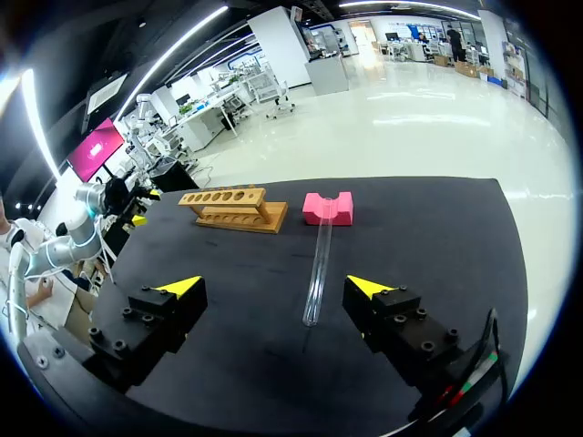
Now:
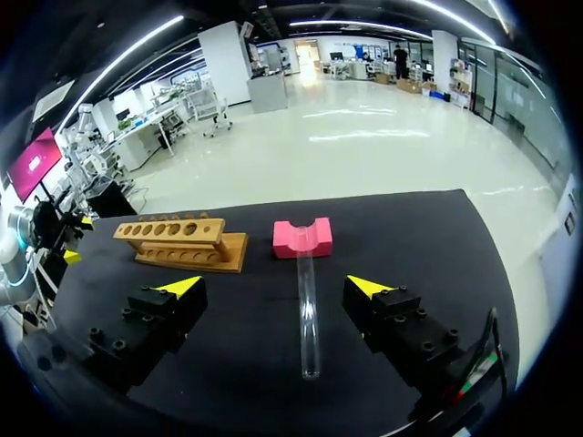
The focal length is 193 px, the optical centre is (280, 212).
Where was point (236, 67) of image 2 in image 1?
[292, 50]
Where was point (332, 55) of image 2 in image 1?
[388, 35]
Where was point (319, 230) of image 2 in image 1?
[341, 202]
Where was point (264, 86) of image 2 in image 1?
[322, 69]
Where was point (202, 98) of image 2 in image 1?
[262, 81]
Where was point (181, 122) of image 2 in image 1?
[243, 105]
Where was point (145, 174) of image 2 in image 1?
[209, 154]
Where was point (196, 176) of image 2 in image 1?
[260, 155]
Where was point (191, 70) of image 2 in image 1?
[248, 54]
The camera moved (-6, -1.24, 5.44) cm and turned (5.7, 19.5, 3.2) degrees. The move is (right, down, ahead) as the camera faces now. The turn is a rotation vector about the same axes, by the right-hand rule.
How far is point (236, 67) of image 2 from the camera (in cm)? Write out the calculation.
Same point in image 1: (292, 50)
Lens distortion: too large to triangulate
Depth ≈ 364.0 cm
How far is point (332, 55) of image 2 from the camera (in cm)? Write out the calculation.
Same point in image 1: (388, 35)
Lens distortion: too large to triangulate
Depth ≈ 459.5 cm
